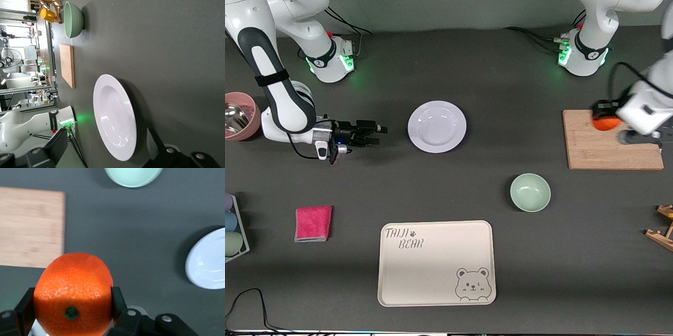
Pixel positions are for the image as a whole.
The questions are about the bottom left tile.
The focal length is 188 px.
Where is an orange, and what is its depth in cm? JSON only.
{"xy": [73, 296], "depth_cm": 12.9}
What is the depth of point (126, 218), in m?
0.53
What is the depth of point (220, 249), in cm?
56.4
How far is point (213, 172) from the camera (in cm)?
48.1
